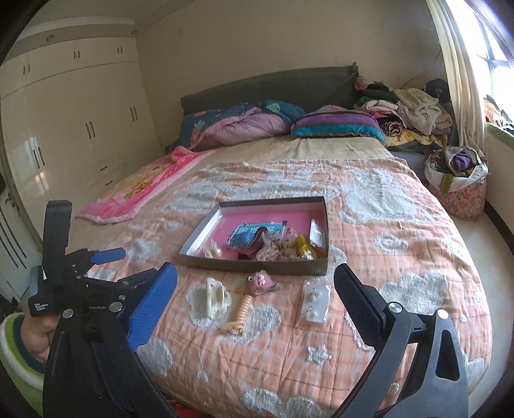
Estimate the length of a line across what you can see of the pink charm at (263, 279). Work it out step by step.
True span ≈ 3.9 cm
Opposite edges: (261, 270), (266, 292)
Span in the image = √((266 − 261)² + (292 − 270)²) = 23 px
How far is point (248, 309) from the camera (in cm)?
29.6
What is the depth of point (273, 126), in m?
1.367
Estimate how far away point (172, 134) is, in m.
2.654
